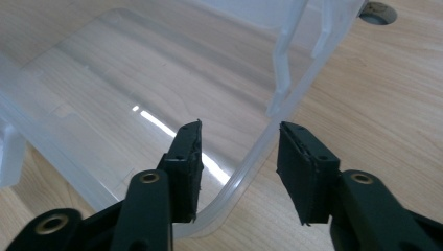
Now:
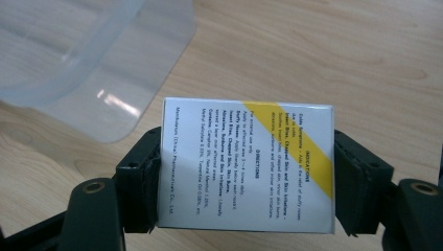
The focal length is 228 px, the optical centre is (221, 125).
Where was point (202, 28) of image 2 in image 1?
[304, 109]
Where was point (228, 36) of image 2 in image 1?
[335, 123]
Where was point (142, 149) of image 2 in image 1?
on the gripper
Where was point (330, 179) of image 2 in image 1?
moved
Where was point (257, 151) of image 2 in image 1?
out of view
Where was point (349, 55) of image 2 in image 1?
out of view
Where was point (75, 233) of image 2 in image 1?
on the gripper
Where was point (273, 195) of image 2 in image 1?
out of view
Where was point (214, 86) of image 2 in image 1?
hidden
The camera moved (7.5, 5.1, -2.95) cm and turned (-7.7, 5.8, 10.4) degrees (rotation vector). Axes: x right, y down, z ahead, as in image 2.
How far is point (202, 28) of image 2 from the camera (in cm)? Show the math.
In image 1: (304, 109)
Lens distortion: small
With the camera's turn undone = (304, 109) rotated by (7.7, -5.8, -10.4) degrees = (273, 66)
Disparity in x = 273 − 202 = 71 px
Pixels from centre = 273 − 221 = 52 px
Depth = (focal length × move right − pixels from centre × move ahead) ÷ disparity = (228 × 7.5 − 52 × (-2.95)) ÷ 71 = (1710 − (-153.4)) ÷ 71 = 1863.4 ÷ 71 = 26.2 cm
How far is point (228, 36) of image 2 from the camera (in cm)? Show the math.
In image 1: (335, 123)
Lens distortion: small
With the camera's turn undone = (335, 123) rotated by (7.7, -5.8, -10.4) degrees = (304, 75)
Disparity in x = 304 − 228 = 76 px
Pixels from centre = 304 − 221 = 83 px
Depth = (focal length × move right − pixels from centre × move ahead) ÷ disparity = (228 × 7.5 − 83 × (-2.95)) ÷ 76 = (1710 − (-244.85)) ÷ 76 = 1954.85 ÷ 76 = 25.7 cm
